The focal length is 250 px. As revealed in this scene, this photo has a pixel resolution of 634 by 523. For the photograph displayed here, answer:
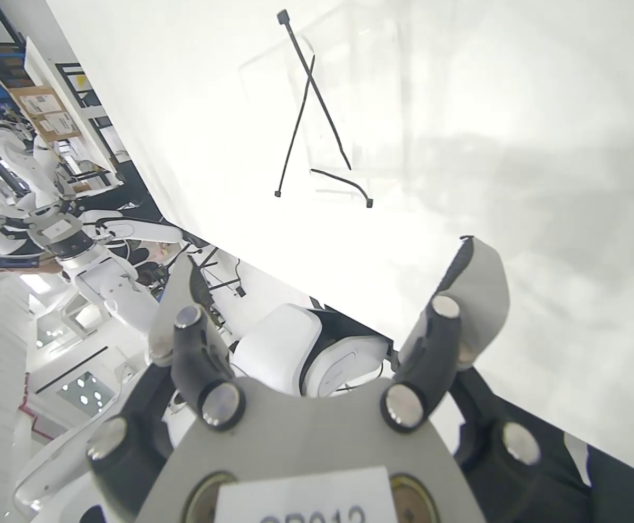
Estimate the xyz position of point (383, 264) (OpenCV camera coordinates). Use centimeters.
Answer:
(6.2, 0.1, 21.6)

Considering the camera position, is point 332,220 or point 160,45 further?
point 160,45

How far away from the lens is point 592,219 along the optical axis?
0.109m

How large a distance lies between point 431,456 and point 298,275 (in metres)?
0.284

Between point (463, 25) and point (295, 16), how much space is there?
0.109 meters

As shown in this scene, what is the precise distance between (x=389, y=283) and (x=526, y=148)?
14.0cm

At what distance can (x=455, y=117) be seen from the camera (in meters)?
0.121

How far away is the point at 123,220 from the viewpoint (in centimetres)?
159.1

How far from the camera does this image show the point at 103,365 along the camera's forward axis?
4.601 meters

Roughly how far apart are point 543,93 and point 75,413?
6618 millimetres

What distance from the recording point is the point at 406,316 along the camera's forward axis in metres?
0.231

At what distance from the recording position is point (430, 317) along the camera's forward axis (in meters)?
0.078

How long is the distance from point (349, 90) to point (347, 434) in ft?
0.591

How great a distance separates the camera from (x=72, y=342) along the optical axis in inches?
179.25

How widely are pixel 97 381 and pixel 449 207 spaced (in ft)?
20.962

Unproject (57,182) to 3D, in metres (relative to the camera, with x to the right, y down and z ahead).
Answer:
(-0.470, -0.145, 0.424)

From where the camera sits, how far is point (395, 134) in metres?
0.146

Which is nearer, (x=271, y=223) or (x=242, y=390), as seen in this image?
(x=242, y=390)

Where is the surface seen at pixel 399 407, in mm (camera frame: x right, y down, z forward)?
(20, 34, 58)

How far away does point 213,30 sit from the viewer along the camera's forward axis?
0.644 ft

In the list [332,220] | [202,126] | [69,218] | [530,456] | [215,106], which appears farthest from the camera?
[69,218]

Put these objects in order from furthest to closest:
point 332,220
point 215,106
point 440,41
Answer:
point 215,106 → point 332,220 → point 440,41

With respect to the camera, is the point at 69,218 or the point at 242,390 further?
the point at 69,218
